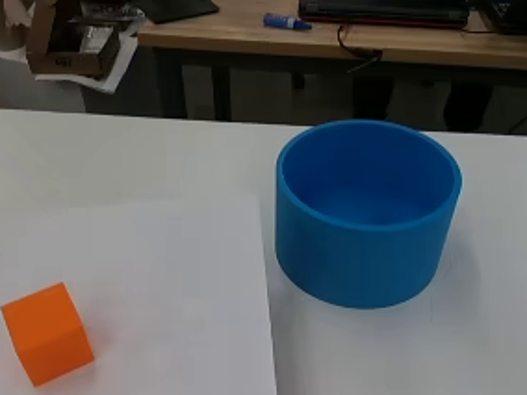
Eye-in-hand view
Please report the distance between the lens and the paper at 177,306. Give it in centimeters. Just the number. 40.5
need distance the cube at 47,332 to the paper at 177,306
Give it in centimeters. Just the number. 9.4
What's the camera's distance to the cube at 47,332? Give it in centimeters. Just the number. 34.4
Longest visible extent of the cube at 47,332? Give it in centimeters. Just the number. 5.6
